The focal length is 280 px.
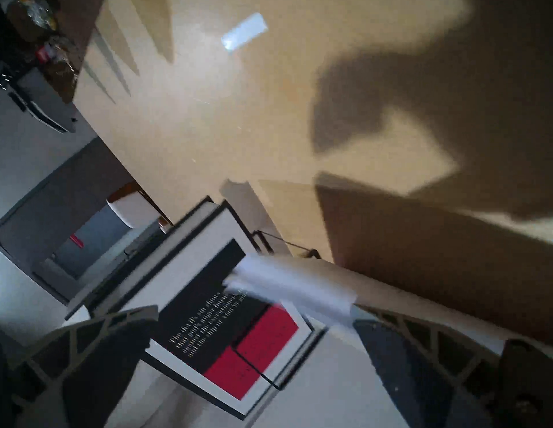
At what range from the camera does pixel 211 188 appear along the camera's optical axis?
15.82 inches

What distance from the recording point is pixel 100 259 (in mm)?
5122

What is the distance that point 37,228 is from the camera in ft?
10.060

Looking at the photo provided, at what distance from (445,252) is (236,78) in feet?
0.647

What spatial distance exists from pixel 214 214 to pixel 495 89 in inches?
9.30

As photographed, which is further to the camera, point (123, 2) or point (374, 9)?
point (123, 2)

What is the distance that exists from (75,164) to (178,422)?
3312 mm

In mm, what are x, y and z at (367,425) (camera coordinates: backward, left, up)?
(-996, -378, -844)

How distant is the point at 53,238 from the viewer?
125.74 inches

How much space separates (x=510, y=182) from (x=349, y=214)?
122 millimetres

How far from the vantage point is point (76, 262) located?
4.896 meters

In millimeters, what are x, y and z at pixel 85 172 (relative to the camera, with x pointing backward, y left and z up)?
(-3383, 2497, 575)

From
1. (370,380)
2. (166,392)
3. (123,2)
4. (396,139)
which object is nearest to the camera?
(396,139)

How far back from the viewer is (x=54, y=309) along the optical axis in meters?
3.285

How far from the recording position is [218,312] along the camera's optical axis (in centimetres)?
29.2

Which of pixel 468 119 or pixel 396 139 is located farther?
pixel 396 139

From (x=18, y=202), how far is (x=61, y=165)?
719mm

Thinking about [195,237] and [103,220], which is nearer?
[195,237]

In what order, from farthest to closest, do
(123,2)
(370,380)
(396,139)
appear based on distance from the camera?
(370,380)
(123,2)
(396,139)

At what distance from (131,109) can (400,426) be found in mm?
1493

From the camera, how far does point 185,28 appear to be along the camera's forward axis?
0.200 meters

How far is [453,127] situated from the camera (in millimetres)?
132

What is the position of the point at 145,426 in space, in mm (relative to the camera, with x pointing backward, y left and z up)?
(-1607, 886, -1450)
